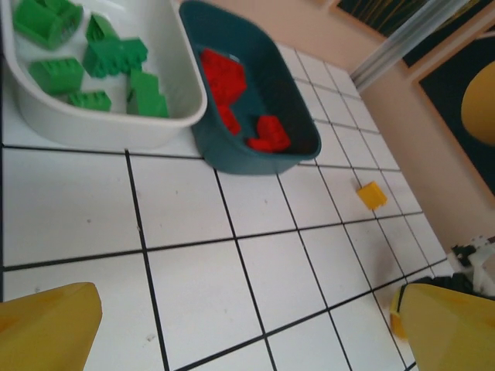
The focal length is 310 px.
### Shift needed to aim at the white rounded tub seen at (93,131), excluding any forward motion? Use metres. Roughly is fine. Reply in plain English.
Getting the TCP in line with the white rounded tub seen at (93,131) takes 0.13 metres to the left and 0.00 metres up.

### depth from camera for the white rounded tub seen at (93,131)
Use metres. Roughly is fine. Reply in plain English.
The distance between the lens and the white rounded tub seen at (93,131) is 0.25 metres.

